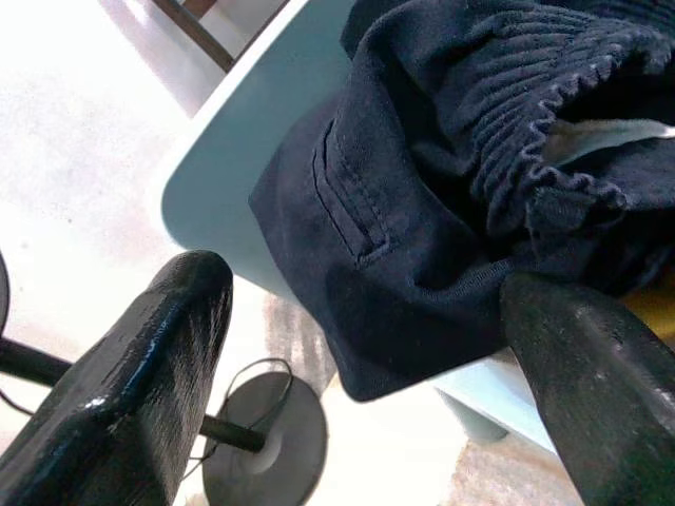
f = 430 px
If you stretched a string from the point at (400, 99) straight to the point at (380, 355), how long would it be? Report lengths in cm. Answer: Roughly 8.0 cm.
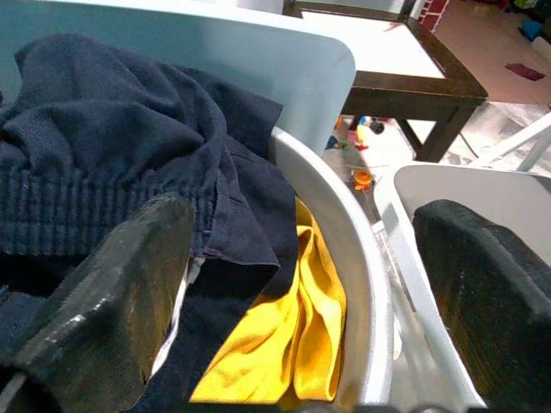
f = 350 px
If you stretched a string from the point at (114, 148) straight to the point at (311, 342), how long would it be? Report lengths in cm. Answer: Roughly 16.2 cm.
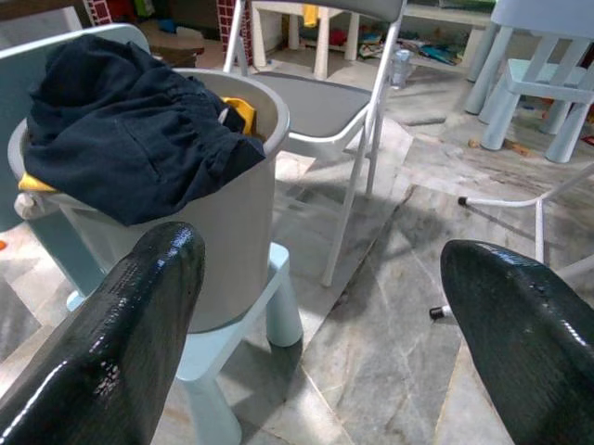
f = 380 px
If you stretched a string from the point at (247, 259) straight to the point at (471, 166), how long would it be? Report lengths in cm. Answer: Roughly 124.4 cm.
